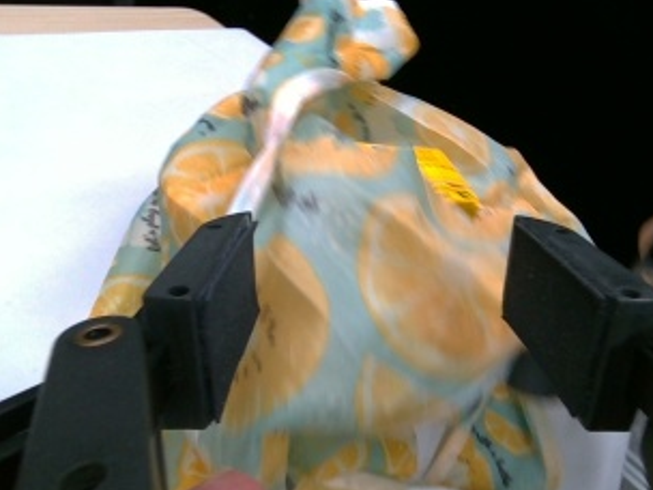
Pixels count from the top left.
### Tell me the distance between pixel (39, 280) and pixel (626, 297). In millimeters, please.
about 234 millimeters

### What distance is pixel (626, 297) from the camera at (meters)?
about 0.072 meters

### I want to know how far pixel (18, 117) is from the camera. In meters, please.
about 0.295 meters

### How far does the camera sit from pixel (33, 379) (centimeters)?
about 18.8 centimeters

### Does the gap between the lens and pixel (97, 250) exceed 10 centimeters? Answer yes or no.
yes

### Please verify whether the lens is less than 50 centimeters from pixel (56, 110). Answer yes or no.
yes

